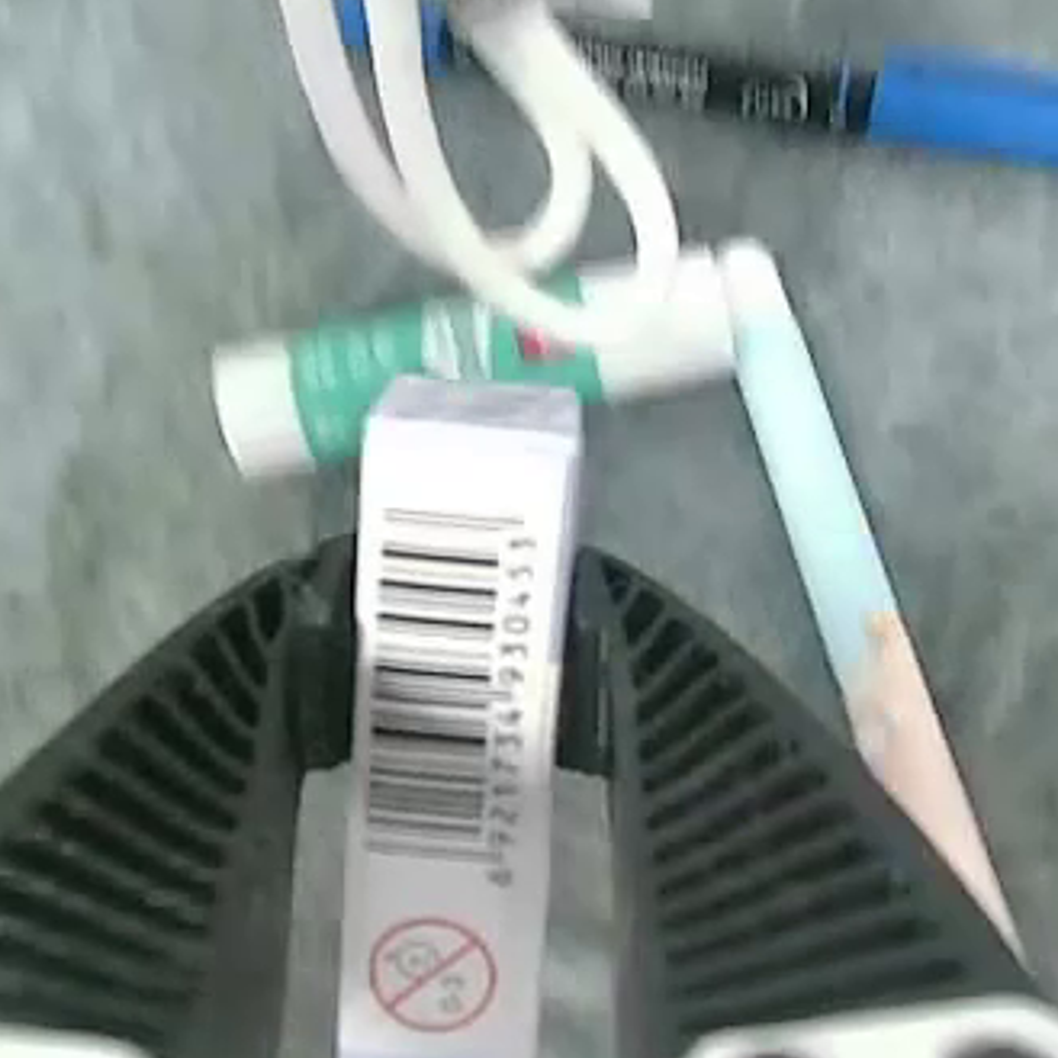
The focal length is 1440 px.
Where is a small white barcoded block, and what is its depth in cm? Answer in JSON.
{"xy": [445, 693], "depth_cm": 12.3}
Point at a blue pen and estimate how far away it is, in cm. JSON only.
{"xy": [783, 94], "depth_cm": 24.1}
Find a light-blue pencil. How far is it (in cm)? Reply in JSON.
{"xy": [844, 596], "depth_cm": 21.7}
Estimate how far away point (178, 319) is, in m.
0.250
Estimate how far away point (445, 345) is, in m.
0.228
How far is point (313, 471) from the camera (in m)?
0.239
